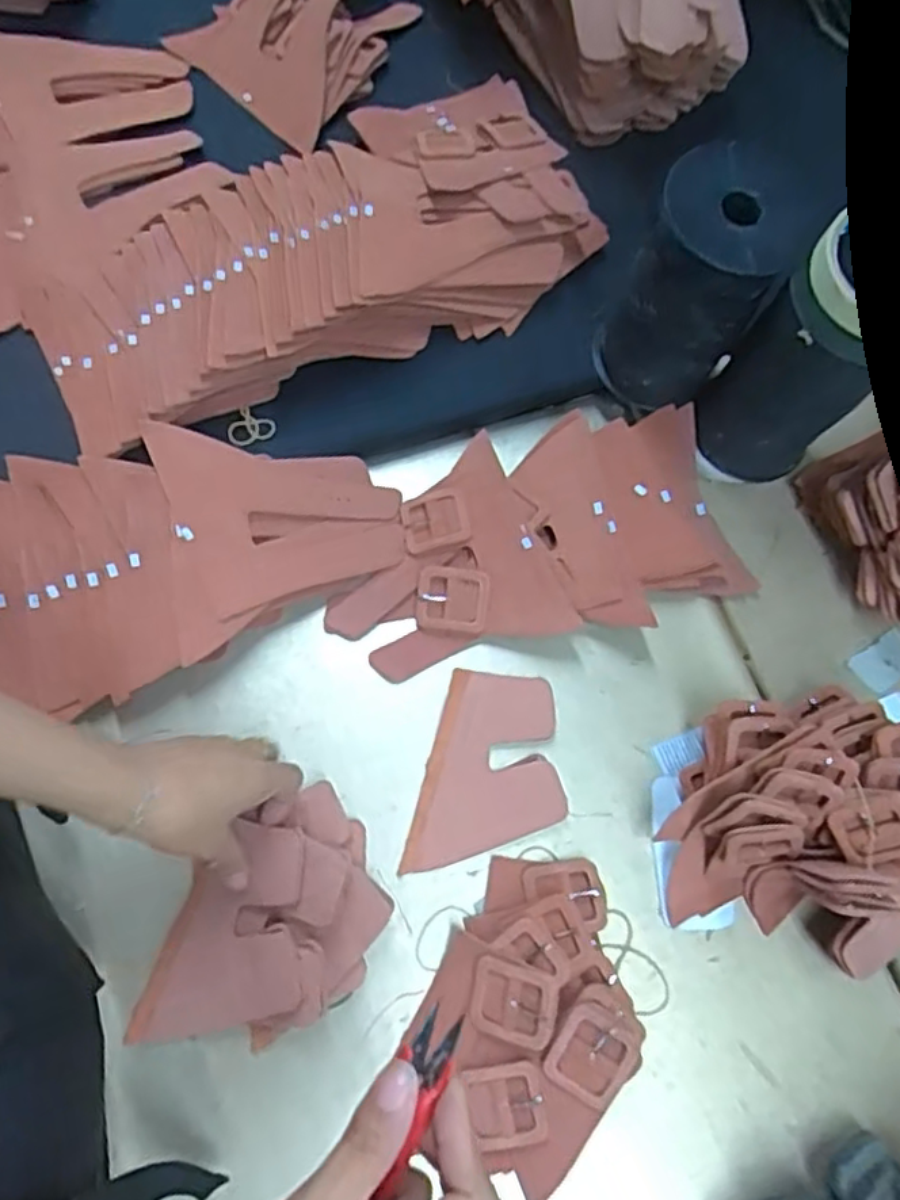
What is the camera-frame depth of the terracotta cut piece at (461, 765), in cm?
56.6
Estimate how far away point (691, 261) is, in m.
0.529
